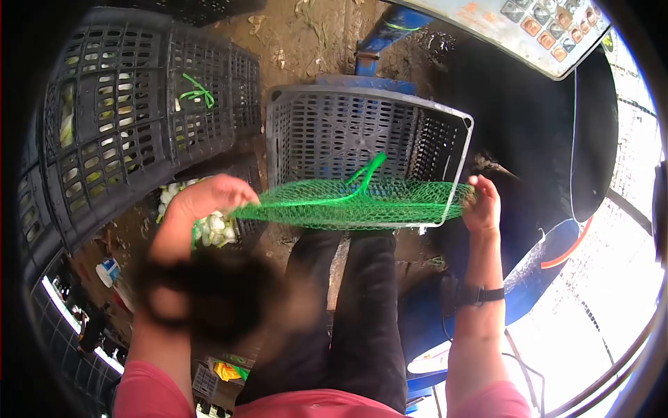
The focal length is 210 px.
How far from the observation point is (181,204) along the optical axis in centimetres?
25.9

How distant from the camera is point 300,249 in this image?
2.357ft

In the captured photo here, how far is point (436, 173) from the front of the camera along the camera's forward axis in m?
0.55

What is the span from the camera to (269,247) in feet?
2.90

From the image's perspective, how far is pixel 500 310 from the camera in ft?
0.85

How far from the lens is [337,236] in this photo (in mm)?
823

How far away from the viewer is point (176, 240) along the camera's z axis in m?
0.26

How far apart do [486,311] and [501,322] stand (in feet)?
0.13

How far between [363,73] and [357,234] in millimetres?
553

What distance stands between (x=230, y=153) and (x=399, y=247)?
804mm

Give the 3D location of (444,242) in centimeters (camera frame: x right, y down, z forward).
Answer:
(48.6, 13.1, 95.0)

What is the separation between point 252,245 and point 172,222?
0.43 m

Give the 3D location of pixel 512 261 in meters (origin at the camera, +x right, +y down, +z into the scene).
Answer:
(0.447, 0.122, 0.428)

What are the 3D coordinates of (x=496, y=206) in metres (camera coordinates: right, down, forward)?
(0.283, -0.017, 0.324)

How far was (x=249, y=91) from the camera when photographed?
539 mm

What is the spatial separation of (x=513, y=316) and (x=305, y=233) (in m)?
1.21

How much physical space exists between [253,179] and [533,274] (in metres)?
1.32

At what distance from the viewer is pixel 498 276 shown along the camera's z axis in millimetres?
293
